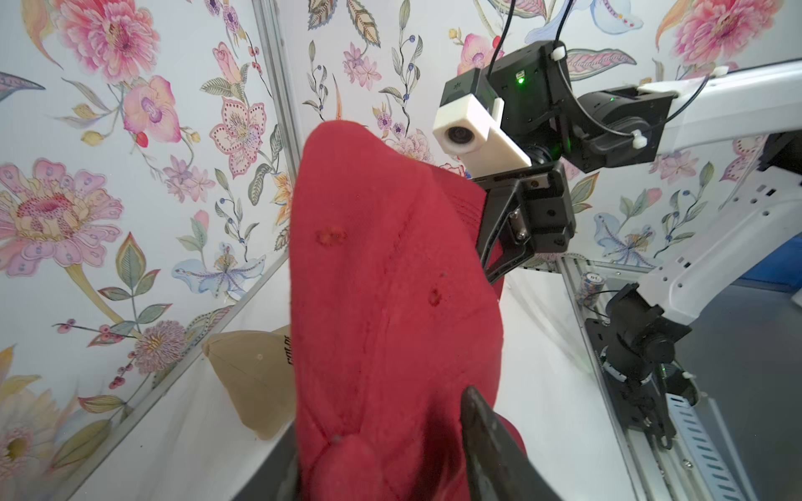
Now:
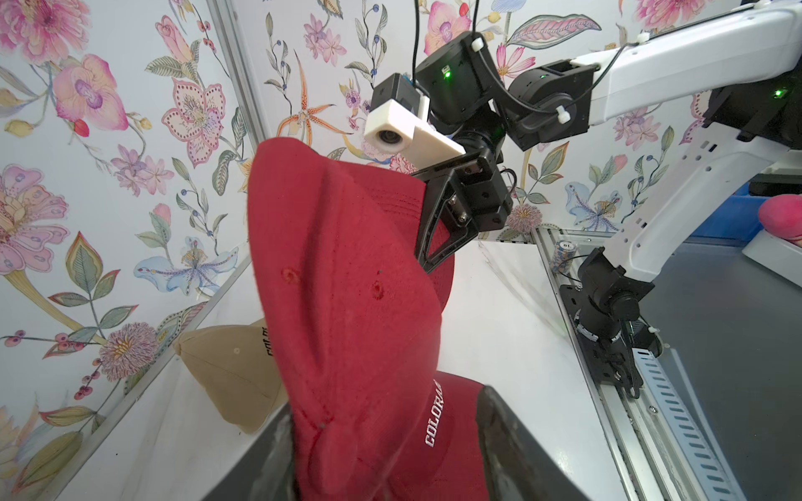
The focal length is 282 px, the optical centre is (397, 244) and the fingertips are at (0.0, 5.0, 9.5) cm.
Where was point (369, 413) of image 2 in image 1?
[402, 435]
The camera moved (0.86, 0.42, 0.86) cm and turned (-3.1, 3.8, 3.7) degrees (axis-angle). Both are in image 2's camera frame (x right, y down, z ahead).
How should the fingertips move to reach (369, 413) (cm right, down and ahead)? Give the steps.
Same point in image 1: (402, 435)
Lens distortion: small
Corrected for the turn = (402, 435) rotated by (3.1, -3.8, -3.7) degrees = (395, 413)
Parallax in x = 395 - 369 = 26 px
Pixels from centre = 395 - 397 = -2 px
Depth = (focal length × move right - pixels from centre × move ahead) / parallax = (282 × 0.86 - (-2) × 0.86) / 26 = (242.52 - (-1.72)) / 26 = 244.24 / 26 = 9.4 cm
Right of the camera ≈ -0.9 cm
Down from the camera ≈ 5.3 cm
Offset = (right, down, depth) - fingertips = (-0.9, 5.3, 9.4) - (0.0, 5.0, 9.5) = (-0.9, 0.3, -0.1) cm
Between the fingers? yes
